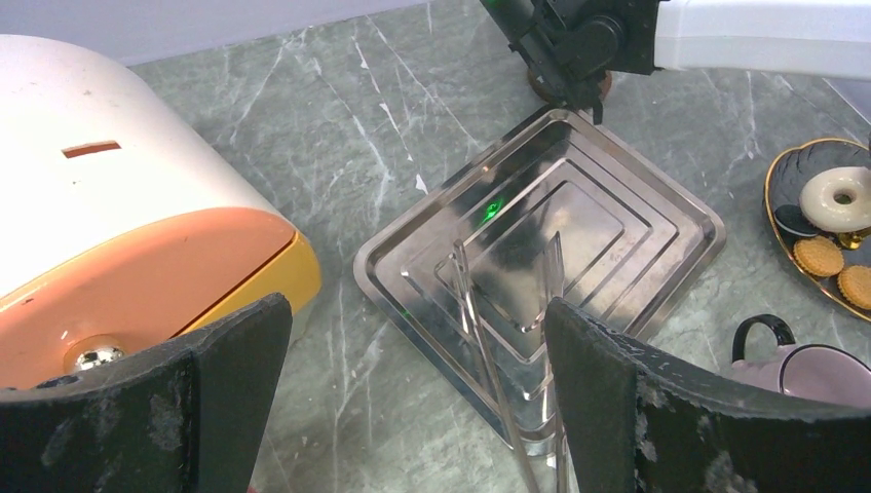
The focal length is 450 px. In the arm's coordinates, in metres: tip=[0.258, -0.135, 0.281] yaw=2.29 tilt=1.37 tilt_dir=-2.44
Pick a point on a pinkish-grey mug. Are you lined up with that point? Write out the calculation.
Pinkish-grey mug: at (811, 372)
Going straight down, the gripper lands at: (403, 412)
Gap right in the picture ≈ 0.336 m
Gap up in the picture ≈ 0.029 m
Picture right, in the arm's axes = (cos(yaw), sin(yaw)) = (cos(2.29), sin(2.29)) = (-0.659, 0.752)
Picture up, in the arm's axes = (-sin(yaw), cos(yaw)) = (-0.752, -0.659)
Move = gap right · picture right + gap up · picture up = 0.336 · (-0.659, 0.752) + 0.029 · (-0.752, -0.659) = (-0.243, 0.234) m
New position = tip + move = (0.258, -0.135) + (-0.243, 0.234) = (0.015, 0.099) m
Length of the move = √((-0.243)² + 0.234²) = 0.337 m
Lined up (within 0.02 m)? 0.337 ≥ 0.02, so no
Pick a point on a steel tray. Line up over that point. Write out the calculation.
Steel tray: at (558, 180)
Going straight down, the gripper lands at: (403, 412)
Gap right in the picture ≈ 0.166 m
Gap up in the picture ≈ 0.255 m
Picture right, in the arm's axes = (cos(yaw), sin(yaw)) = (cos(2.29), sin(2.29)) = (-0.659, 0.752)
Picture up, in the arm's axes = (-sin(yaw), cos(yaw)) = (-0.752, -0.659)
Move = gap right · picture right + gap up · picture up = 0.166 · (-0.659, 0.752) + 0.255 · (-0.752, -0.659) = (-0.301, -0.043) m
New position = tip + move = (0.258, -0.135) + (-0.301, -0.043) = (-0.043, -0.178) m
Length of the move = √((-0.301)² + (-0.043)²) = 0.304 m
Lined up already (within 0.02 m)? 0.304 ≥ 0.02, so no
